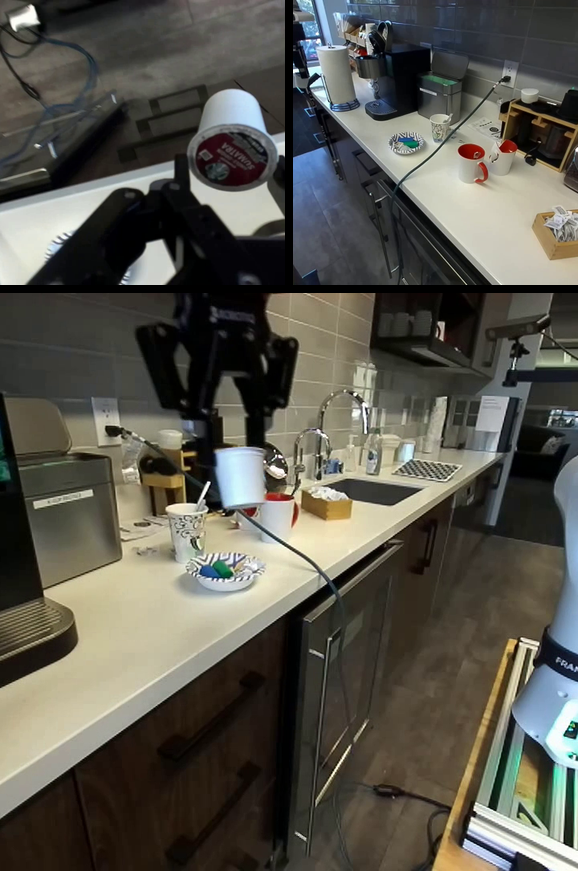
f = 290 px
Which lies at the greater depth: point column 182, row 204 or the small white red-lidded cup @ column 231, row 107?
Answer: small white red-lidded cup @ column 231, row 107
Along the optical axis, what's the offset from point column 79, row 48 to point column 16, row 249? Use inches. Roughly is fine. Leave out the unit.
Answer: -31
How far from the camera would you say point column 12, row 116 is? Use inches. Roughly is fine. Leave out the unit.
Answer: 61
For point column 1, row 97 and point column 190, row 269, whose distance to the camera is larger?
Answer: point column 1, row 97
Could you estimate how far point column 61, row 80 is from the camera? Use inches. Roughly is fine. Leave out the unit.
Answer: 56
